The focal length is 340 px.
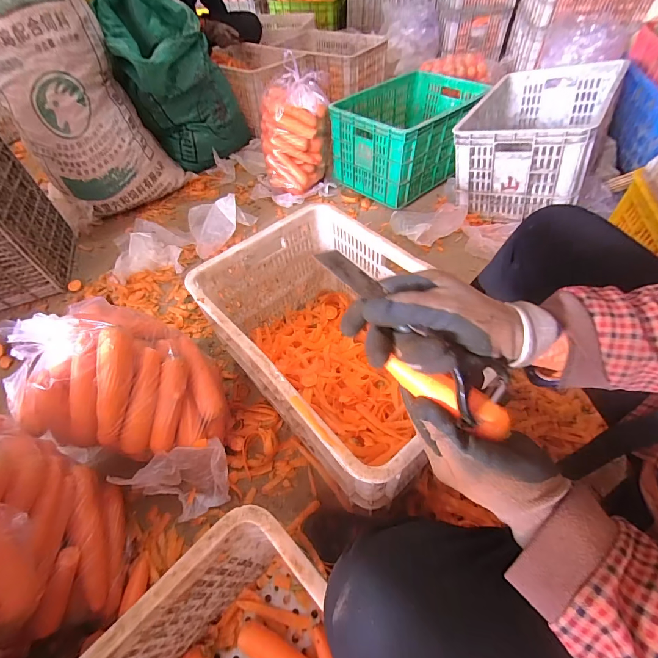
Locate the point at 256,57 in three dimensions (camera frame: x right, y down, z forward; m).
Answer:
(-0.381, -1.420, 1.786)

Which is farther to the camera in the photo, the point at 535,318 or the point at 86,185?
the point at 86,185

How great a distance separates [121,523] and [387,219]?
106.7 centimetres

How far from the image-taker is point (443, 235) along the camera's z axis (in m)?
1.056

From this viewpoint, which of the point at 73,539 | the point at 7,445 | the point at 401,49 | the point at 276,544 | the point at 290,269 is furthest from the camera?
the point at 401,49

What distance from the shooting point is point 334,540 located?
0.566 m

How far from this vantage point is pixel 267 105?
1.140 m

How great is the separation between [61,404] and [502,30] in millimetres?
2533

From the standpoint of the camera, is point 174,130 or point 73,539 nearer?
point 73,539

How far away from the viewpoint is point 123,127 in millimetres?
1152

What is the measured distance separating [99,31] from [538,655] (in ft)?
5.362

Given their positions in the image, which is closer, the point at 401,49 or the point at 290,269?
the point at 290,269

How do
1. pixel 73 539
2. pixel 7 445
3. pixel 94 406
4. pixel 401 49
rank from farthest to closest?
pixel 401 49, pixel 94 406, pixel 73 539, pixel 7 445

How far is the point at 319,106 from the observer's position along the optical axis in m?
1.127

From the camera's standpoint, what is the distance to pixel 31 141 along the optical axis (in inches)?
41.66

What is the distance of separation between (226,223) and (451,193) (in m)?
0.785

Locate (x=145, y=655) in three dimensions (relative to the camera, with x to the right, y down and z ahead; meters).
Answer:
(-0.210, 0.374, 0.392)

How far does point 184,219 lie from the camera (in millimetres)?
1237

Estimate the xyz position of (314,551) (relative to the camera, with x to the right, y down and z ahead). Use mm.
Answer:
(-25, 373, 574)

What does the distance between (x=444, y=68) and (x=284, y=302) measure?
1355mm

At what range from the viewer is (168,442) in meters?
0.622

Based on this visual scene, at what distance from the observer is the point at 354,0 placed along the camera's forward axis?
6.929 ft

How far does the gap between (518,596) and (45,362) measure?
2.431ft
